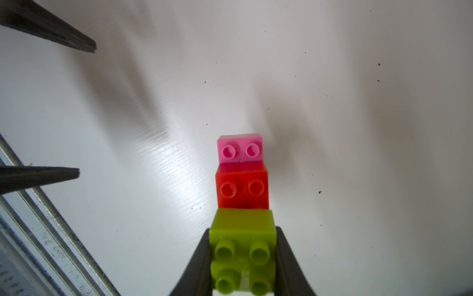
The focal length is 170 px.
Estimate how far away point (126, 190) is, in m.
0.22
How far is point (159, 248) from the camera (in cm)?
23.4
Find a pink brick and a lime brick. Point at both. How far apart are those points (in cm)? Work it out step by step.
Pink brick: at (240, 148), depth ≈ 10.8 cm
Lime brick: at (242, 234), depth ≈ 7.8 cm
Gap across the image ≈ 3.7 cm
Depth gap = 10.8 − 7.8 = 3.0 cm
Straight-line distance = √(gap across the image² + depth gap²) = √(3.7² + 3.0²) = 4.8 cm
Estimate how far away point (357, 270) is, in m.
0.25
